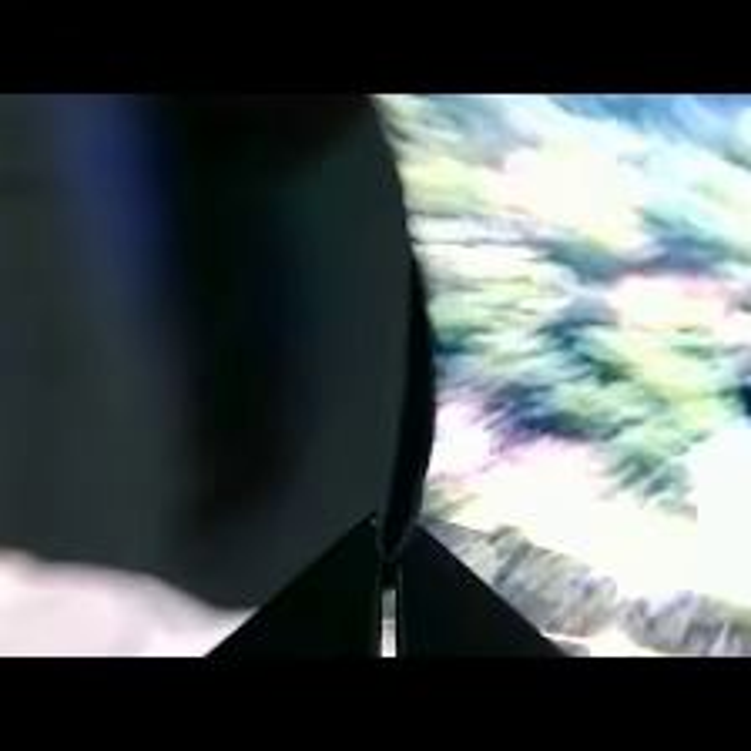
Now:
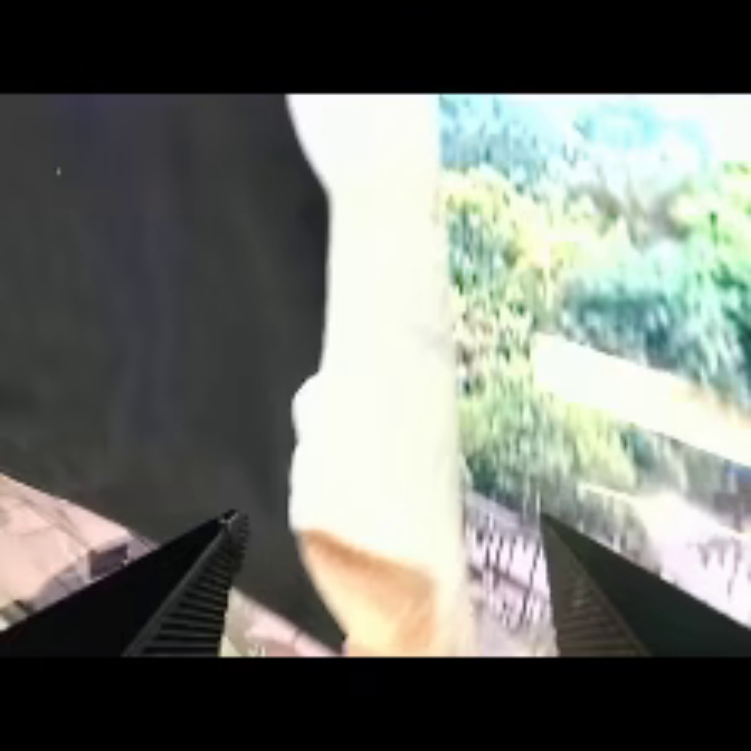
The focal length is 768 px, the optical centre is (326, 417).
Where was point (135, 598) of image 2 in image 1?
on the gripper
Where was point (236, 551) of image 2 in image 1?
on the gripper
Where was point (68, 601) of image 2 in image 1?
on the gripper
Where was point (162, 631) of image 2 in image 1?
on the gripper
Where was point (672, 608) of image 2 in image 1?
on the gripper
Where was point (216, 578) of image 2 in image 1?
on the gripper
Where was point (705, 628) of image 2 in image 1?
on the gripper
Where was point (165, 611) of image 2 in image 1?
on the gripper
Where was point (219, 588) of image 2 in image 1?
on the gripper
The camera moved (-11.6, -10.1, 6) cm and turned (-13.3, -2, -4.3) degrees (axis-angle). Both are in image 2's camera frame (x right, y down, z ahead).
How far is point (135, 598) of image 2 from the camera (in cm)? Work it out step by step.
Match in image 1: it moves with the camera, so can't triangulate
Depth by eye: about 12.0 cm
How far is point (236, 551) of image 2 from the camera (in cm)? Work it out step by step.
Match in image 1: it moves with the camera, so can't triangulate
Depth by eye: about 16.2 cm
